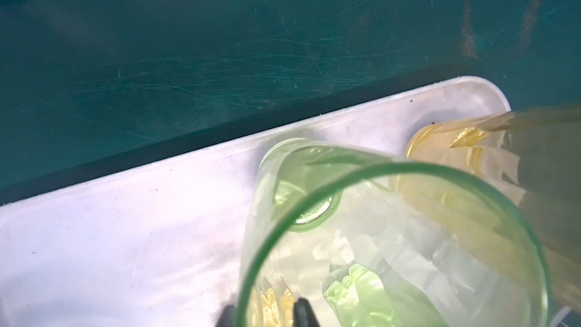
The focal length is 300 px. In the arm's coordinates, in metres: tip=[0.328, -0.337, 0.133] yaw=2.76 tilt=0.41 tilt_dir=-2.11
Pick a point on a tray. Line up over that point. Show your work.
Tray: at (103, 265)
Where the gripper would land: (249, 210)
Gap right in the image ≈ -0.102 m
Gap up in the image ≈ -0.034 m
Image right, in the arm's axes = (cos(yaw), sin(yaw)) = (cos(2.76), sin(2.76)) = (-0.928, 0.372)
Image up, in the arm's axes = (-sin(yaw), cos(yaw)) = (-0.372, -0.928)
Move = gap right × image right + gap up × image up = -0.102 × (-0.928, 0.372) + (-0.034) × (-0.372, -0.928) = (0.107, -0.006) m
Goal = tip + move = (0.328, -0.337) + (0.107, -0.006) = (0.435, -0.343) m
Length of the move = √(0.107² + (-0.006)²) = 0.107 m
Lined up already (within 0.02 m)? 0.107 ≥ 0.02, so no
